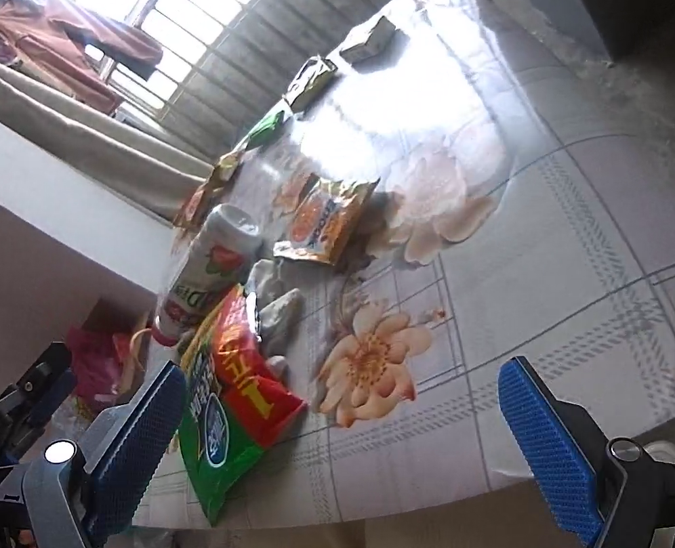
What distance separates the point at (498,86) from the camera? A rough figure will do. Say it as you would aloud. ten inches
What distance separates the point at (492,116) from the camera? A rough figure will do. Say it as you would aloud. ten inches
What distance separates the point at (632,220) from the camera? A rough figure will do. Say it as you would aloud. six inches
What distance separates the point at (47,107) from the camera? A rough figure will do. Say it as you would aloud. forty-four inches
